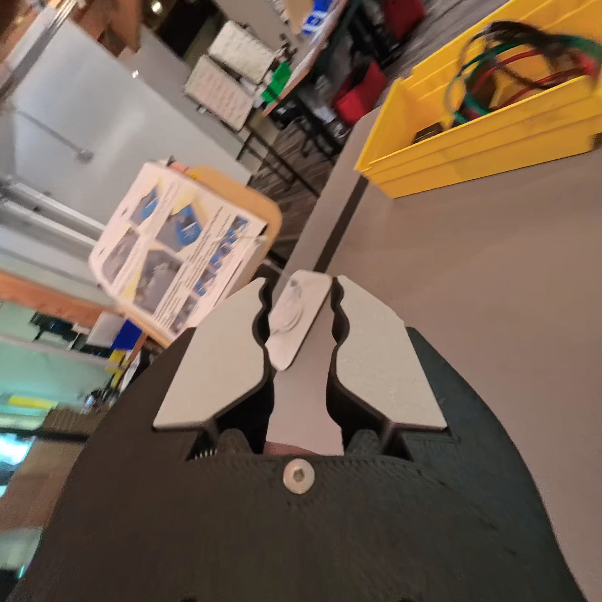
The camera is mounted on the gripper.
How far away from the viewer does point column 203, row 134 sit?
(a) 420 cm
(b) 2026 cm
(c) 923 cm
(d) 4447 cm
a
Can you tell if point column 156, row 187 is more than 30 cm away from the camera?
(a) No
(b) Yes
b
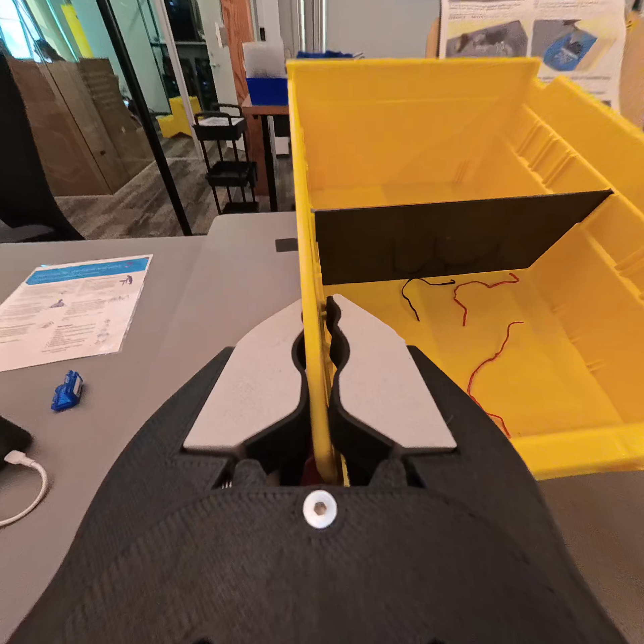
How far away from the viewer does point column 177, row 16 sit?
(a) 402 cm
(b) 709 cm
a
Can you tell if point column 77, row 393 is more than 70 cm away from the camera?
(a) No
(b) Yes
a
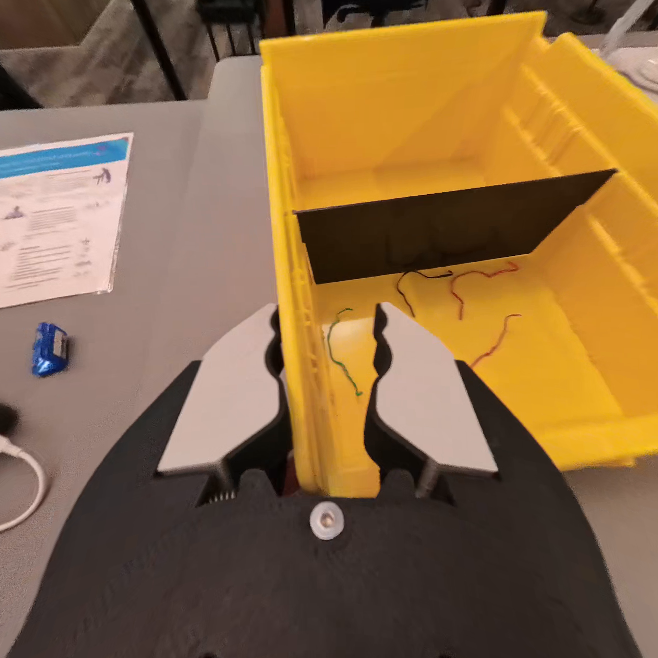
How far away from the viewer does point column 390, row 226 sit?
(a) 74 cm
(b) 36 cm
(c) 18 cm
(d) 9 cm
c
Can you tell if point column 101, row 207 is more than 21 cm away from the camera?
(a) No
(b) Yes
b
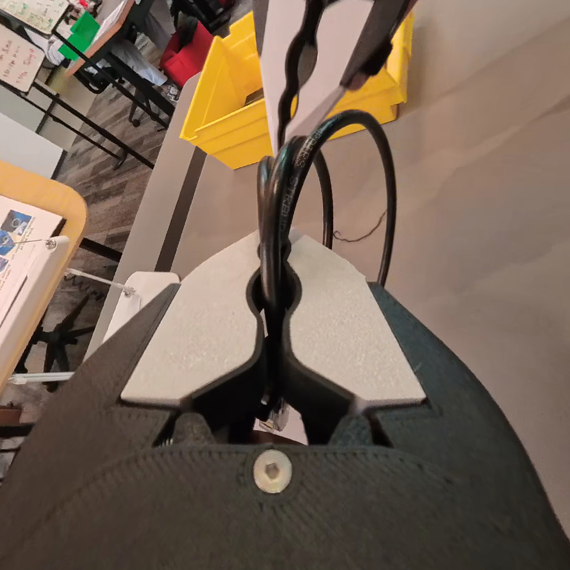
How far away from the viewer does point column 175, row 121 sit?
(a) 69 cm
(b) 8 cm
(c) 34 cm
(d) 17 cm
a
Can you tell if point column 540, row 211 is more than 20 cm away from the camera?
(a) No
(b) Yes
b
